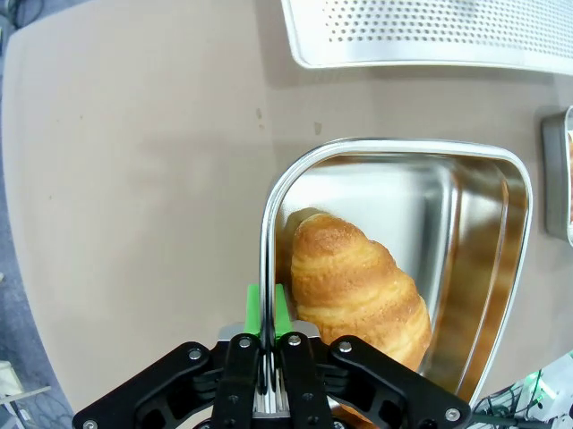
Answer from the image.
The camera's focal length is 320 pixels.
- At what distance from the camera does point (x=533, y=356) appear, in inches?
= 15.1
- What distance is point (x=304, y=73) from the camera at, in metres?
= 0.296
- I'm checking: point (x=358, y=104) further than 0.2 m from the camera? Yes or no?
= Yes
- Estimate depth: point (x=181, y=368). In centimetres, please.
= 9.5
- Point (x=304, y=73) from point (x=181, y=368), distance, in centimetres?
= 28.4
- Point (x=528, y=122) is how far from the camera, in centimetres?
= 31.8
